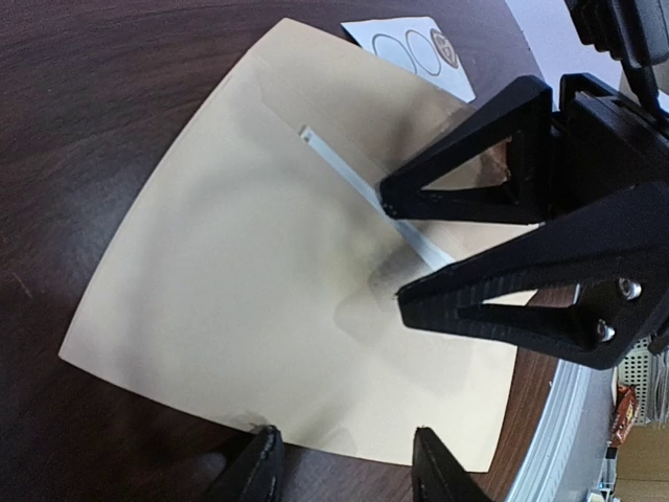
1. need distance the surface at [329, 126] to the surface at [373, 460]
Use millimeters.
129
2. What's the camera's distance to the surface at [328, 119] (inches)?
5.0
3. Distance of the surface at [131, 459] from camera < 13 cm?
Yes
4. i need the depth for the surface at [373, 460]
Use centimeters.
12.1
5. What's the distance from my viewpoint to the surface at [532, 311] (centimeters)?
10.1
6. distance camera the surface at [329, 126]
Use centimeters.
12.6
